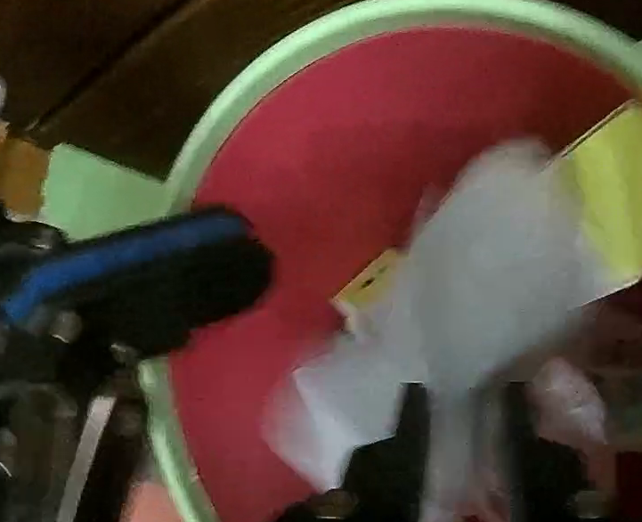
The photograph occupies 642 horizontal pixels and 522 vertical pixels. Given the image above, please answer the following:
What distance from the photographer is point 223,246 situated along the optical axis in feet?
0.376

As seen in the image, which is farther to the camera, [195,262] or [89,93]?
[89,93]

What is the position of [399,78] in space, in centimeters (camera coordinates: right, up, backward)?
(3.1, 7.8, -22.3)

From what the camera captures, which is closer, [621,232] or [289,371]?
[621,232]

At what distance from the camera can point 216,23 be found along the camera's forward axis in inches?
8.94

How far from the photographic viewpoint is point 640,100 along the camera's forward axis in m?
0.145

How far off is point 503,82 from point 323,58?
0.244ft

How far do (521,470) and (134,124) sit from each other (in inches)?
11.24

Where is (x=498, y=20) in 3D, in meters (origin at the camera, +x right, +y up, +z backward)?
(0.059, 0.087, -0.174)

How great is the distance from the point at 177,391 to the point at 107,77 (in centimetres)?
15.8

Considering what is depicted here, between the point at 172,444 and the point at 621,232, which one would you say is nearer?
the point at 621,232

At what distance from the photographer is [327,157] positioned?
26.0 cm

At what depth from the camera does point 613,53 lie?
0.478 feet

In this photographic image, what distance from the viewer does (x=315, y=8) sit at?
0.219 meters

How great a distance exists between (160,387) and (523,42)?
7.62 inches

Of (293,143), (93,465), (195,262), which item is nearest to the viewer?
(93,465)

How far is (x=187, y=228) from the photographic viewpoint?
12.1 cm

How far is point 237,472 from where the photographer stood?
224 mm

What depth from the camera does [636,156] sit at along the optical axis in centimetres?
14.1

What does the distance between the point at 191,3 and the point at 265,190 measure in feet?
0.304

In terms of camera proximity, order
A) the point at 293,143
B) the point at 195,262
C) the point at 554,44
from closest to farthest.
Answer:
the point at 195,262 < the point at 554,44 < the point at 293,143

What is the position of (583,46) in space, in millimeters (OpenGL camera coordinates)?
(83, 72, -155)

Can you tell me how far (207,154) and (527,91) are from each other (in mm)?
135
